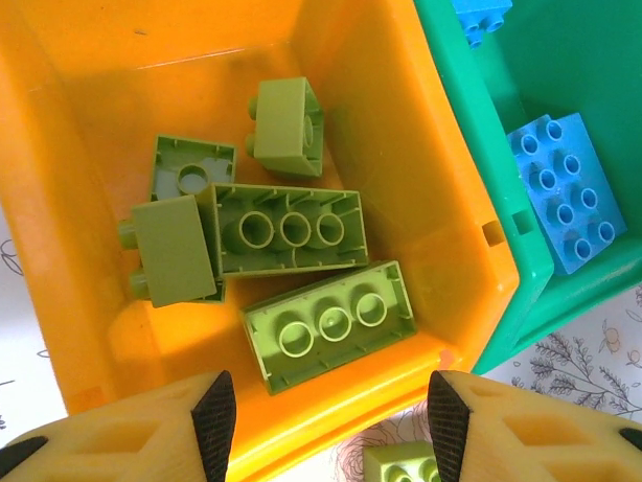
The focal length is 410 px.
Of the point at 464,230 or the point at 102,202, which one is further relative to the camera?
the point at 102,202

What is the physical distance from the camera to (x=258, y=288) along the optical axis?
175 mm

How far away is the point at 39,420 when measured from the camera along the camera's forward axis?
0.487 feet

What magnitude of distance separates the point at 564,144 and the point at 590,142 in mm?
21

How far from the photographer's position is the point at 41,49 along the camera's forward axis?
0.444 feet

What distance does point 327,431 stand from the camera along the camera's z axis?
0.475 ft

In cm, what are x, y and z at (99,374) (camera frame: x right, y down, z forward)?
(-4.9, 3.0, 8.9)

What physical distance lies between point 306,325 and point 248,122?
9.4cm

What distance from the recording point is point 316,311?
156 millimetres

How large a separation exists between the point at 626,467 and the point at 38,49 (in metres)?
0.178

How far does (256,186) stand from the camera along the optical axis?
143 mm

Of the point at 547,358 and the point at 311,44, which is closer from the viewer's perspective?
the point at 311,44

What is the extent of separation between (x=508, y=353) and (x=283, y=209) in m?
0.108

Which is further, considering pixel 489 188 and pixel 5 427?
pixel 5 427

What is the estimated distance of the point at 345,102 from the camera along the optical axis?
0.166 metres

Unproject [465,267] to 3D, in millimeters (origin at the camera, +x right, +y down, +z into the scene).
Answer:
(47, 9, 133)

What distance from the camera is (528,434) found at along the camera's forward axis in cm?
7.0
